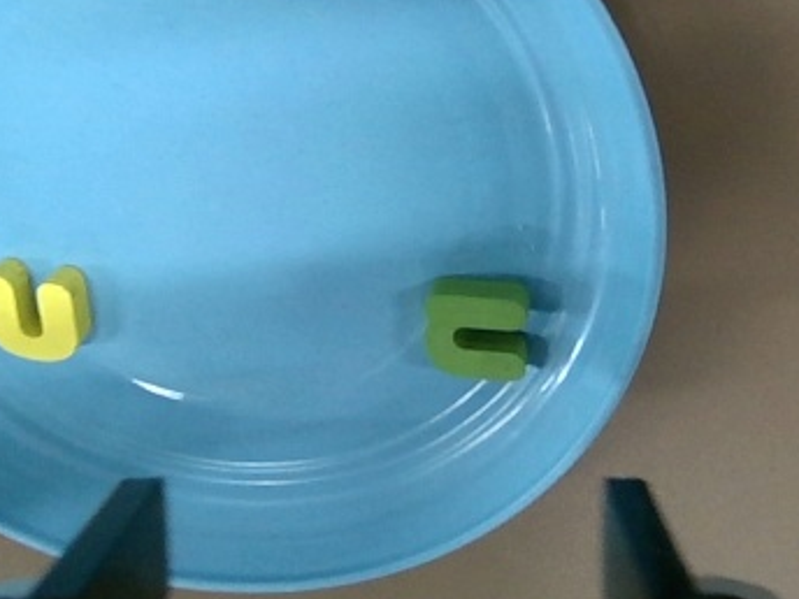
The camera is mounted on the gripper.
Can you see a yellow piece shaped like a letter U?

Yes, I can see a yellow piece shaped like a U.

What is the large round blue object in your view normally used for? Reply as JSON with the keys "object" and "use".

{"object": "plate", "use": "serving and holding food"}

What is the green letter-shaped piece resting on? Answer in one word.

Plate

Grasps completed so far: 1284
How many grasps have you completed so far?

I have completed 1284 grasps so far.

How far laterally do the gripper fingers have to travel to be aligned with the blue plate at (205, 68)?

left: 0.039 meters

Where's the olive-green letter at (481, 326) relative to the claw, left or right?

right

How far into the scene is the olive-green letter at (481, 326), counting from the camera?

approx. 0.204 meters

